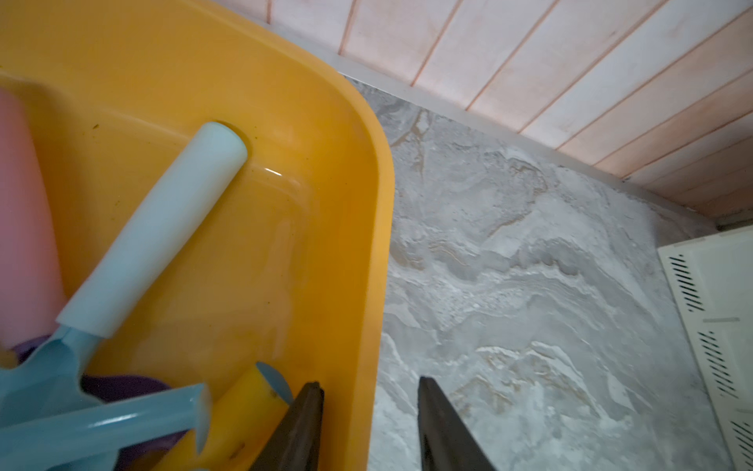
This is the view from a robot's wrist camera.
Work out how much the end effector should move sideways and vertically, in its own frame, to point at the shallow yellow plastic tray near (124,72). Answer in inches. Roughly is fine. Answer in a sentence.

Aligning the claw with the shallow yellow plastic tray near (124,72) in the gripper frame takes 4 inches to the left and 4 inches up.

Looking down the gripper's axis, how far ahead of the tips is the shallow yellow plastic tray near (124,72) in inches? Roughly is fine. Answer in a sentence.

The forward offset of the shallow yellow plastic tray near (124,72) from the gripper's fingertips along the gripper's axis is 3 inches.

